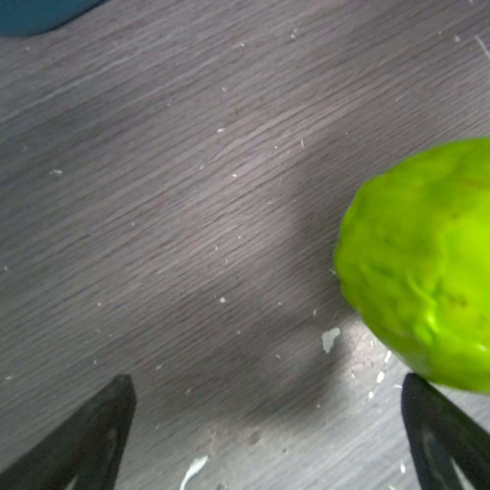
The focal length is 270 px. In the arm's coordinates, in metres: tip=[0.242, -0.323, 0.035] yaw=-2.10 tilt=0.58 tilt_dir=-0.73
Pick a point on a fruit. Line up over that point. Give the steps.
Fruit: pixel (482, 268)
Going straight down, the gripper lands at: (256, 370)
Error right in the image ≈ 0.042 m
Error up in the image ≈ 0.041 m
Image right, in the arm's axes = (cos(yaw), sin(yaw)) = (cos(-2.10), sin(-2.10)) = (-0.505, -0.863)
Image up, in the arm's axes = (-sin(yaw), cos(yaw)) = (0.863, -0.505)
Move = error right × image right + error up × image up = 0.042 × (-0.505, -0.863) + 0.041 × (0.863, -0.505) = (0.014, -0.057) m
New position = tip + move = (0.242, -0.323) + (0.014, -0.057) = (0.256, -0.380) m
Length of the move = √(0.014² + (-0.057)²) = 0.059 m
Lined up already (within 0.02 m)? 0.059 ≥ 0.02, so no
